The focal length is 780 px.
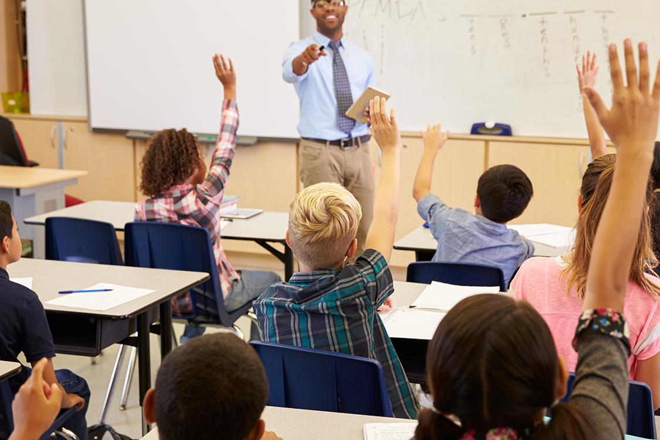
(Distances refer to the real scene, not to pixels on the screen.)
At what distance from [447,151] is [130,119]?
2.40 m

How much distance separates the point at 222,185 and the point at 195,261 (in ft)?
1.14

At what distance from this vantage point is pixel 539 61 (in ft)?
15.8

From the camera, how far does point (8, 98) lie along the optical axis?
627cm

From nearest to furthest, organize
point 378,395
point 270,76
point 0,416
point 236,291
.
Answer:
point 378,395, point 0,416, point 236,291, point 270,76

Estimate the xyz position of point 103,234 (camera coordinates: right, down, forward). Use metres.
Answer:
(-0.94, 0.06, 3.25)

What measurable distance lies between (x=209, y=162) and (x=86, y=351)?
3309mm

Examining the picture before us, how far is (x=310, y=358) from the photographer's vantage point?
1.61 metres

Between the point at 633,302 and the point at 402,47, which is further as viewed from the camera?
the point at 402,47

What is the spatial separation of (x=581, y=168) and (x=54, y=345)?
3470 millimetres

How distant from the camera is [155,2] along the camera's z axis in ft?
18.4

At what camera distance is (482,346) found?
0.80m

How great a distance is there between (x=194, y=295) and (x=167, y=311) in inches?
18.3

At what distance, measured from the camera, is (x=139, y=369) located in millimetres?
2628

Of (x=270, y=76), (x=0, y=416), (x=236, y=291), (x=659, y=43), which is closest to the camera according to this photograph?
(x=0, y=416)

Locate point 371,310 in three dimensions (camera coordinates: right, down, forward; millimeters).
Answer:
(92, 199, 1709)

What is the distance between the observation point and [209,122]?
565 centimetres

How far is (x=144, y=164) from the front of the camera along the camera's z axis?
3181mm

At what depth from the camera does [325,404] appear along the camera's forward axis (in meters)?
1.64

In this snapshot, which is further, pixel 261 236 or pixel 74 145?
pixel 74 145

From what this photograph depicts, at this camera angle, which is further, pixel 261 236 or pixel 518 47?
pixel 518 47

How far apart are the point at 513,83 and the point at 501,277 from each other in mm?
2695

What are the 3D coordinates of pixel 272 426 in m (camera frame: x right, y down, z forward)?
(-0.11, 0.39, 1.47)
